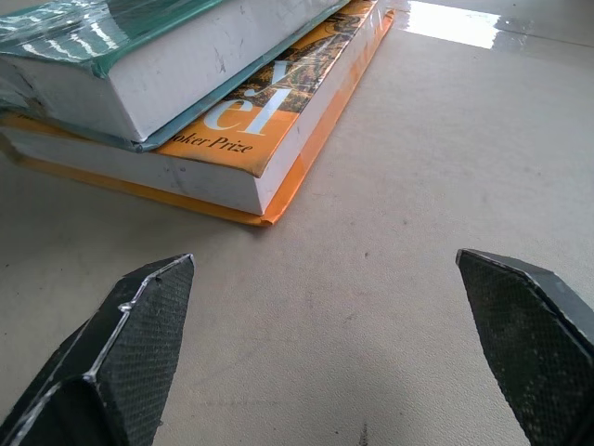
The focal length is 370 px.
1. How much distance lies between the yellow-orange book seen at 277,122 and the point at 368,155, point to point? Answer in metres.
0.049 m
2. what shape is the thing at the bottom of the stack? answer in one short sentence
it's a flat rectangular block shape.
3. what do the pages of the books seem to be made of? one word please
paper
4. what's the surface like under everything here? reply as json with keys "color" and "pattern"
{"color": "light grey", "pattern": "plain"}
5. Depth reading at the point at 215,205? Answer in metres.
0.164 m from the camera.
